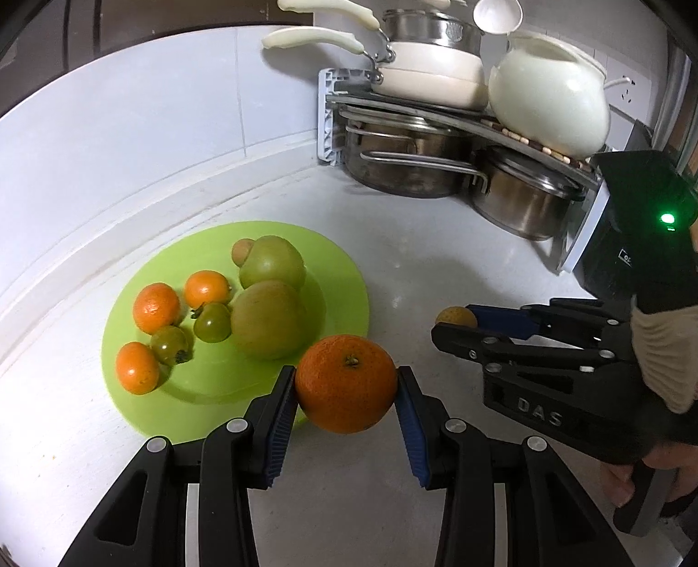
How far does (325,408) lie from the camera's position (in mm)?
93

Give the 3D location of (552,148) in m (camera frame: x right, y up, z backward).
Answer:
(0.217, 0.150, -0.218)

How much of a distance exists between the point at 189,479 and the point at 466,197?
458mm

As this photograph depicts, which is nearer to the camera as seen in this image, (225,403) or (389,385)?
(389,385)

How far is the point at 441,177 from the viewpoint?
14.03 inches

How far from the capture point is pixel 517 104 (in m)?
0.211

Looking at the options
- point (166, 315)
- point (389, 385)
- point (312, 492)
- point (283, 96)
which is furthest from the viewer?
point (283, 96)

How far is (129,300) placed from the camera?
0.195 meters

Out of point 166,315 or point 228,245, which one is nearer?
point 166,315

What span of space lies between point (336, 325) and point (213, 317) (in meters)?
0.086

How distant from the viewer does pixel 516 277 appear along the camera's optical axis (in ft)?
0.878

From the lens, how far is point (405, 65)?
0.273 m

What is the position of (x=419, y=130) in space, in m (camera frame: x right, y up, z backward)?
(0.084, 0.184, -0.295)

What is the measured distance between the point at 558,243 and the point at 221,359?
44.4cm

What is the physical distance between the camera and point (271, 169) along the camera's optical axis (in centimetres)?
39.0

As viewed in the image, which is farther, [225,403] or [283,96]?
[283,96]

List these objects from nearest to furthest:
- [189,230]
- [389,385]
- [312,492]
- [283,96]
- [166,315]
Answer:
[389,385]
[312,492]
[166,315]
[189,230]
[283,96]

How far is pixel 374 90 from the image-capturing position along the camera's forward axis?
0.334 meters

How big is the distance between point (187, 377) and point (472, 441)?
0.584 ft

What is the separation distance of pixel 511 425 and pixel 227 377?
199 mm

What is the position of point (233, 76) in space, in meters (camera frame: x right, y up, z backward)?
(-0.148, 0.273, -0.270)

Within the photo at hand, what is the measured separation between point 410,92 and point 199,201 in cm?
30.7

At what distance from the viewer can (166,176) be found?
0.282 metres
